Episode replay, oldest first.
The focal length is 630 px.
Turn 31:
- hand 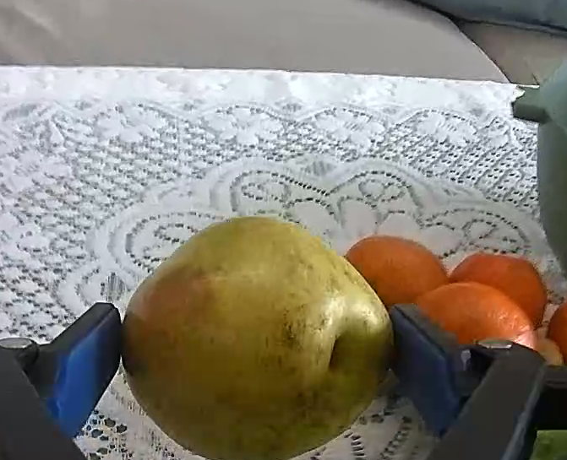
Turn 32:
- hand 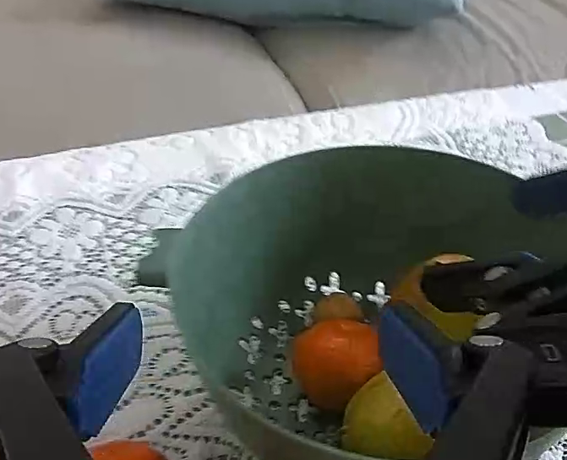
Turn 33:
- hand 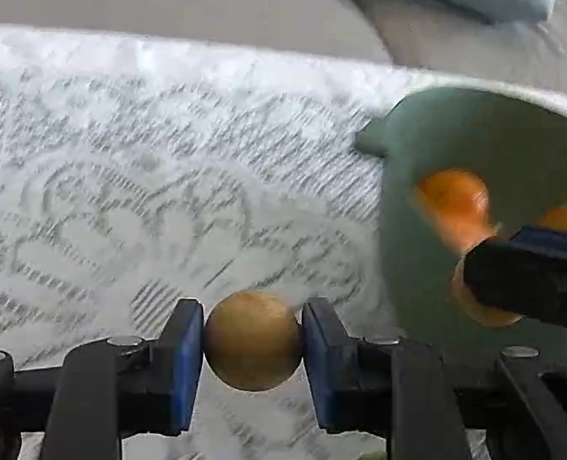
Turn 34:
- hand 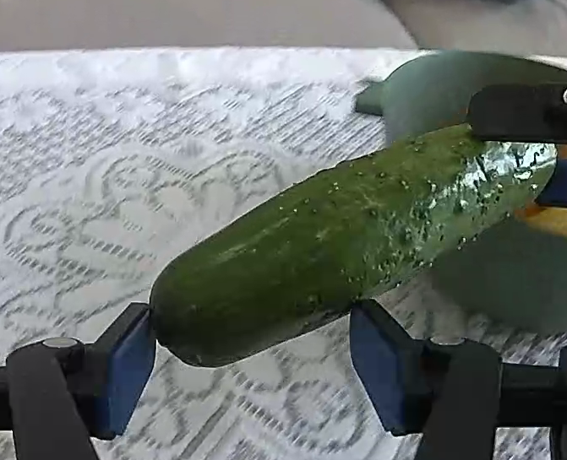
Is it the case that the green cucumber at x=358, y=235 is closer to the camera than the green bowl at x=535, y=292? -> Yep
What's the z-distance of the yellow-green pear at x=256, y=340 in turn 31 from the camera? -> 12.3 cm
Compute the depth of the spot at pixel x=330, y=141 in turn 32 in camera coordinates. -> 51.2 cm
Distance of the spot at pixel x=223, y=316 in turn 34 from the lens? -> 14.4 cm
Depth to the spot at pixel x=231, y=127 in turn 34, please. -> 43.4 cm
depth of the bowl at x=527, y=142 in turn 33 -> 35.5 cm
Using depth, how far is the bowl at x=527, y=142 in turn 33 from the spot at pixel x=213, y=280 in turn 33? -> 20.3 cm
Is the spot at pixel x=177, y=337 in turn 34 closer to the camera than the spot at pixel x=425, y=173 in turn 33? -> Yep
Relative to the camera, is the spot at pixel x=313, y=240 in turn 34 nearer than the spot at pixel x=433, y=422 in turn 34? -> Nope
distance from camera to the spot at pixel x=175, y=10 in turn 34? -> 60.6 cm
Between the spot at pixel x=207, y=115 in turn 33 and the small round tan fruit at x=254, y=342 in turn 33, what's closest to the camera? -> The small round tan fruit at x=254, y=342 in turn 33
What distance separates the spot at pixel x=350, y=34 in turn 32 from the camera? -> 71.2 cm
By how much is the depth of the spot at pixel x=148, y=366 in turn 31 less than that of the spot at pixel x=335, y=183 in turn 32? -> 20.7 cm
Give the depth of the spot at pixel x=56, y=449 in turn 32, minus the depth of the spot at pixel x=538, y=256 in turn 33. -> -7.7 cm
